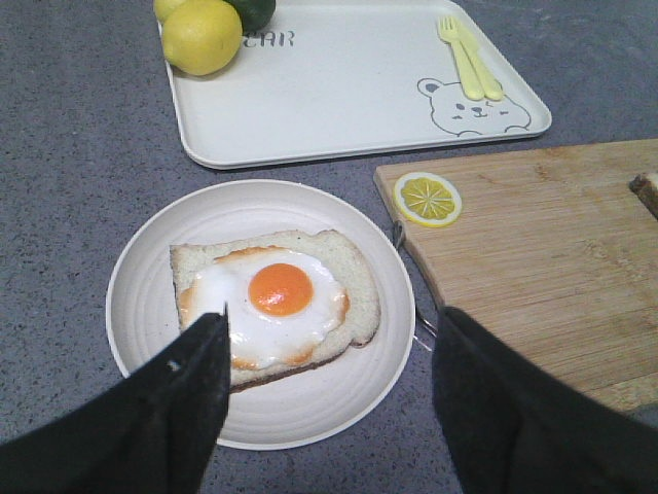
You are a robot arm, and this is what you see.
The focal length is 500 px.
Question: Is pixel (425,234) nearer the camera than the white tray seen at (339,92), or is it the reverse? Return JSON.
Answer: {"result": "pixel (425,234)"}

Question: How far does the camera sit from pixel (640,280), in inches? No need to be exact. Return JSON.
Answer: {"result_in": 16}

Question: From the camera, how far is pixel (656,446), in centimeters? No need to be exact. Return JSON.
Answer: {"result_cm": 6}

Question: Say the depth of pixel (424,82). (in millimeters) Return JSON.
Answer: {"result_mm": 556}

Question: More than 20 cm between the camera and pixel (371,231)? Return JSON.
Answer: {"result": true}

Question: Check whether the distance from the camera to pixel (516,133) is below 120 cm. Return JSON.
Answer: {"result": true}

